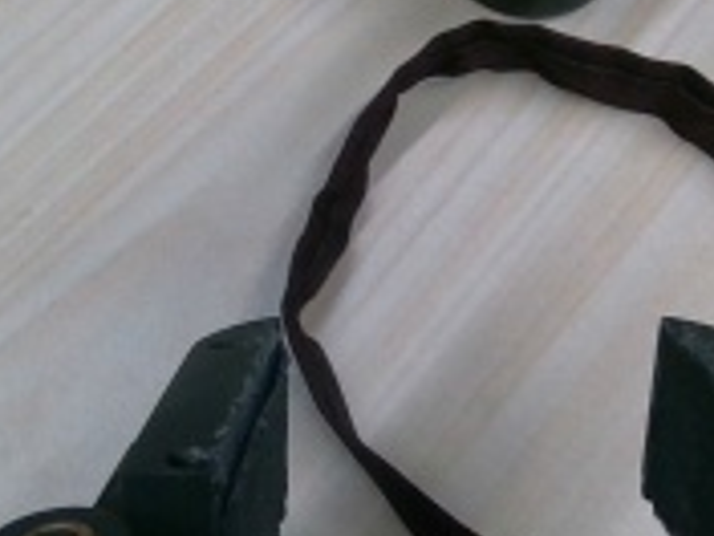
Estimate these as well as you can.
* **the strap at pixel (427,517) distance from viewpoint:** 5.7 inches
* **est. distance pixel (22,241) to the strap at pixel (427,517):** 3.5 inches
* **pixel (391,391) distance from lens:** 6.1 inches
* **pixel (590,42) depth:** 6.7 inches
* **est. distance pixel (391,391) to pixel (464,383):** 0.5 inches
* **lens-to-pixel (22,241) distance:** 6.5 inches
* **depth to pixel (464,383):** 6.1 inches
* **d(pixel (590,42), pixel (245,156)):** 2.7 inches
